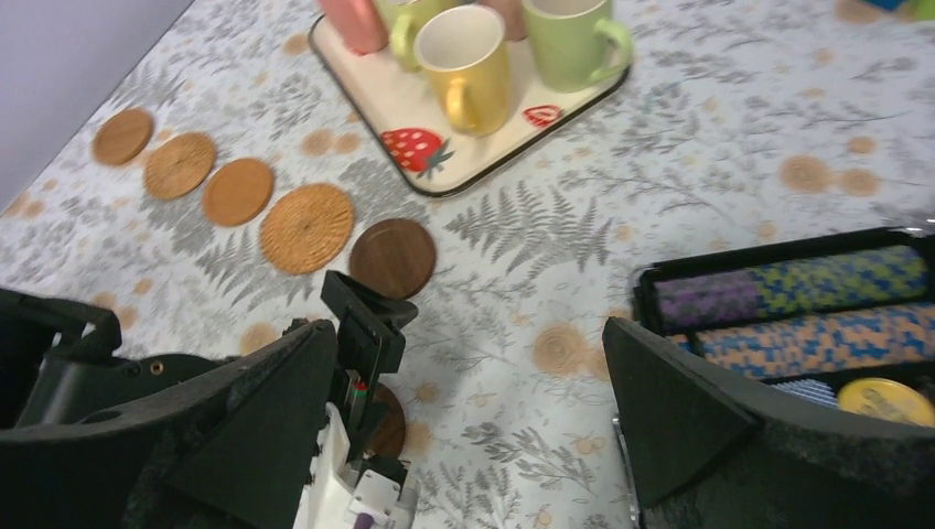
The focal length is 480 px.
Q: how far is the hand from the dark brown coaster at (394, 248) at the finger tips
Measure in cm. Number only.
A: 32.9
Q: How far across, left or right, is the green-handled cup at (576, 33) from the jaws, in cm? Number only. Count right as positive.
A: 9.2
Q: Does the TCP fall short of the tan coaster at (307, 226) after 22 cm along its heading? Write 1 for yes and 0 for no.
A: 1
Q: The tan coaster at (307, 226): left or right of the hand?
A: left
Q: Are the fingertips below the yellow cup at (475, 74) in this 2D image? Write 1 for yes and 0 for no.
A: 1
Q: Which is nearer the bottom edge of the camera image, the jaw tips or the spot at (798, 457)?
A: the spot at (798, 457)
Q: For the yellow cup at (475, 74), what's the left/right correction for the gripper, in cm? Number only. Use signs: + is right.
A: 0.4
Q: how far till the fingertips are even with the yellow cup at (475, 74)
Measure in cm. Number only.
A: 31.2
